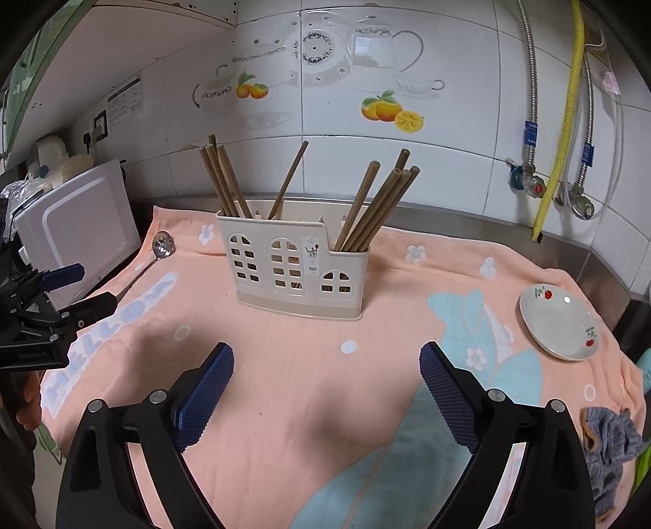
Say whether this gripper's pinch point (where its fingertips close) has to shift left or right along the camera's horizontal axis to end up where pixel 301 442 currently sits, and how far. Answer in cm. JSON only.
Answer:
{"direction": "left", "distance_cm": 2.4}

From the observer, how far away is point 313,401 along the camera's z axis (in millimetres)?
243

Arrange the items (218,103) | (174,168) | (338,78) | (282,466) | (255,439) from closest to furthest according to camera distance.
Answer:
(282,466) < (255,439) < (338,78) < (218,103) < (174,168)

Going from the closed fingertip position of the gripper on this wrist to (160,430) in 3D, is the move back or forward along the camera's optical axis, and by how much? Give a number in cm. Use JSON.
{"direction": "back", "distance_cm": 7.7}

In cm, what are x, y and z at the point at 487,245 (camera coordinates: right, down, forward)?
(28.6, -5.5, 37.3)

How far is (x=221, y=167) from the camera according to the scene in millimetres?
230

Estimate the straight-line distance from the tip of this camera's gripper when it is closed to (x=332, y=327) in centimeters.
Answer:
20.5

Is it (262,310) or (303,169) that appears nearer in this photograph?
(262,310)

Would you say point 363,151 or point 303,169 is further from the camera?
point 303,169

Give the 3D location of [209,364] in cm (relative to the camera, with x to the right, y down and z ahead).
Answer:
(-4.6, 3.5, 8.9)

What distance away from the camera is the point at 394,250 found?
1.394 ft

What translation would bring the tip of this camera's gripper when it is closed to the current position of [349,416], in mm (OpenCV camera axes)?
(24, 107, 99)

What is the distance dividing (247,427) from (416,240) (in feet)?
1.220

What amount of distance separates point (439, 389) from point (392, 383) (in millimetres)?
187

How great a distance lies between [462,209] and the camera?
0.382 meters

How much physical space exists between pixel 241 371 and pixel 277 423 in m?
0.080

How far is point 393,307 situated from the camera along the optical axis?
362mm

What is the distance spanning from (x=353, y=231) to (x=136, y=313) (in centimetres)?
38.2

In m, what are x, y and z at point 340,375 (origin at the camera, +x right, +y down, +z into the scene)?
(0.018, 0.113, 0.271)

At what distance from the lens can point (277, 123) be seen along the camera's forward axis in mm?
370

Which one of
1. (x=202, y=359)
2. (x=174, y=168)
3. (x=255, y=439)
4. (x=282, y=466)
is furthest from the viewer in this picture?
(x=174, y=168)

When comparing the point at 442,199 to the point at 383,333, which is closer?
the point at 383,333

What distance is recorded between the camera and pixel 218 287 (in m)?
0.400

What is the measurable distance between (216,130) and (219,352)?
0.465m

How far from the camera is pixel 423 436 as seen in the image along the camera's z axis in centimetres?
20.2

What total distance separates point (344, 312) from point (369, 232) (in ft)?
0.426

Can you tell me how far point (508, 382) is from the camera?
0.774ft
